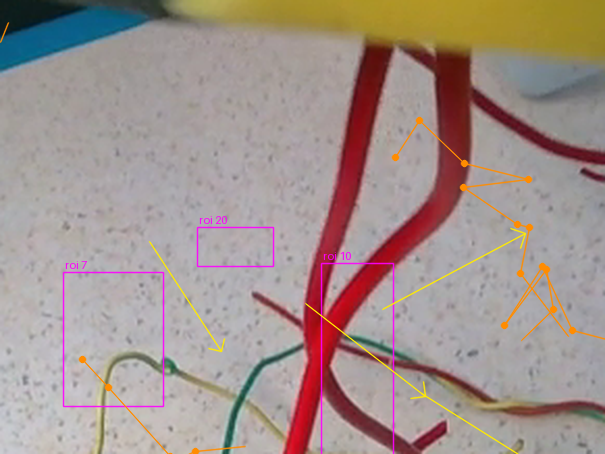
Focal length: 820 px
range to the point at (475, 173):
47 cm
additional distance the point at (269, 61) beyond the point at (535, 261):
16 cm
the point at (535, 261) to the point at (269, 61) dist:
25 cm
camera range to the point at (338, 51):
58 cm
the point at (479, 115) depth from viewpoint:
51 cm
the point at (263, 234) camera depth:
46 cm
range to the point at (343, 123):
52 cm
